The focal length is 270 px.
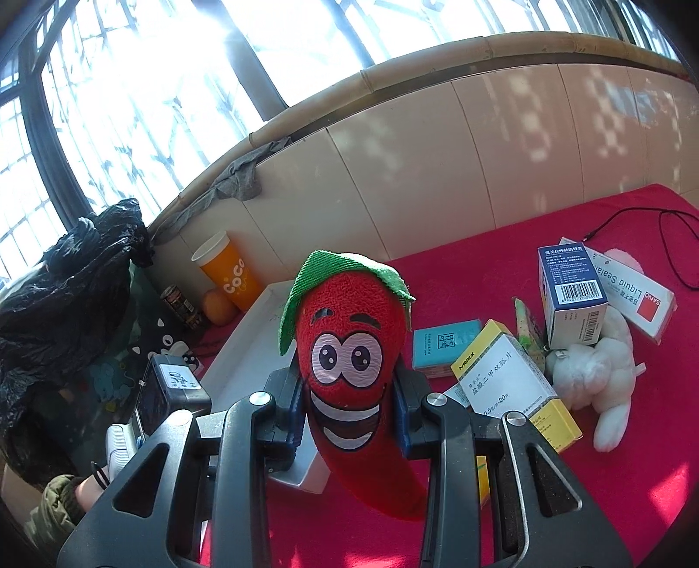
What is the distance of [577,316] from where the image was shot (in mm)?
143

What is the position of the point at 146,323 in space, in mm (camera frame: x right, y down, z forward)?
(-450, 85, 481)

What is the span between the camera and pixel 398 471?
0.081 metres

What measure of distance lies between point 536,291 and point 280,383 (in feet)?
1.028

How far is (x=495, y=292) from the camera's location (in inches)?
11.92

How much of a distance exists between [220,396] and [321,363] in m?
0.382

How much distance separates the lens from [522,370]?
5.74 inches

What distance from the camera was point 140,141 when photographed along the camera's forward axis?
1.858ft

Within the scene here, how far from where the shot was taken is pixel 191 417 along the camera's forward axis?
0.216 feet

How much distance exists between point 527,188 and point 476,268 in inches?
6.78

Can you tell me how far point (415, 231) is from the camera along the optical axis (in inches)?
16.96

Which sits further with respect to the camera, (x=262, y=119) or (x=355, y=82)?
(x=262, y=119)

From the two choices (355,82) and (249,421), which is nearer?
(249,421)

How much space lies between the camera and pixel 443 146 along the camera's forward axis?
1.111ft

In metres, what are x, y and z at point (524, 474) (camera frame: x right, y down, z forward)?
(0.044, 0.047, 0.043)

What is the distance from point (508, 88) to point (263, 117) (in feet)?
1.514

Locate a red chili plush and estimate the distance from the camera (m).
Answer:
(354,366), 0.083 m
